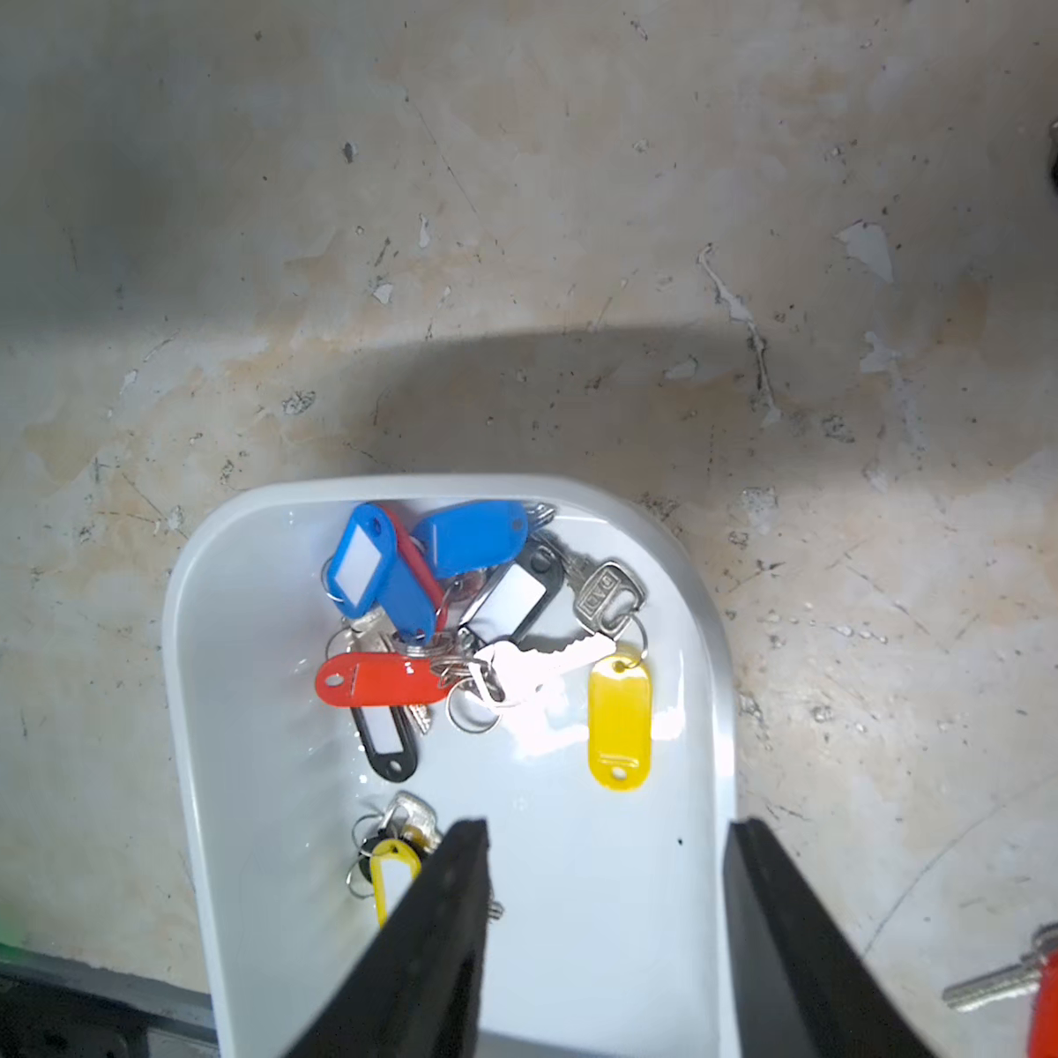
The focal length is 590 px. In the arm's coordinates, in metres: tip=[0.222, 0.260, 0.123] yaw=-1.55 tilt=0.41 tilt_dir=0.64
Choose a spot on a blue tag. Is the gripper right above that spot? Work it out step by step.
Blue tag: at (472, 534)
Going straight down, the gripper lands at: (666, 631)
Offset right in the image ≈ -0.066 m
Offset up in the image ≈ 0.030 m
Image right, in the arm's axes = (cos(yaw), sin(yaw)) = (cos(-1.55), sin(-1.55)) = (0.021, -1.000)
Image up, in the arm's axes = (-sin(yaw), cos(yaw)) = (1.000, 0.021)
Move = offset right · image right + offset up · image up = -0.066 · (0.021, -1.000) + 0.030 · (1.000, 0.021) = (0.029, 0.067) m
Target = tip + move = (0.222, 0.260) + (0.029, 0.067) = (0.251, 0.327) m
Length of the move = √(0.029² + 0.067²) = 0.073 m
Lined up (within 0.02 m)? 0.073 ≥ 0.02, so no
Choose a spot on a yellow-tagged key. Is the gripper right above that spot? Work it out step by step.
Yellow-tagged key: at (619, 685)
Going straight down, the gripper lands at: (666, 631)
Offset right in the image ≈ -0.015 m
Offset up in the image ≈ -0.019 m
Image right, in the arm's axes = (cos(yaw), sin(yaw)) = (cos(-1.55), sin(-1.55)) = (0.021, -1.000)
Image up, in the arm's axes = (-sin(yaw), cos(yaw)) = (1.000, 0.021)
Move = offset right · image right + offset up · image up = -0.015 · (0.021, -1.000) + (-0.019) · (1.000, 0.021) = (-0.019, 0.015) m
Target = tip + move = (0.222, 0.260) + (-0.019, 0.015) = (0.203, 0.275) m
Length of the move = √((-0.019)² + 0.015²) = 0.024 m
Lined up (within 0.02 m)? 0.024 ≥ 0.02, so no
